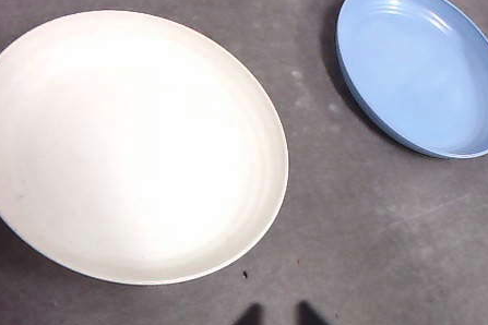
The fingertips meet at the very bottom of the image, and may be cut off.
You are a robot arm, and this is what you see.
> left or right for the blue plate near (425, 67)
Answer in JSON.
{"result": "right"}
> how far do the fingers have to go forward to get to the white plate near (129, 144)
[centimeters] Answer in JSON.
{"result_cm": 23.2}
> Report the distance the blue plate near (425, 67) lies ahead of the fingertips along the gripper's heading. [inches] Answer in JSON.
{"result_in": 16.1}
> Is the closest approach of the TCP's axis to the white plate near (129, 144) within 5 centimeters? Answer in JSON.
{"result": false}
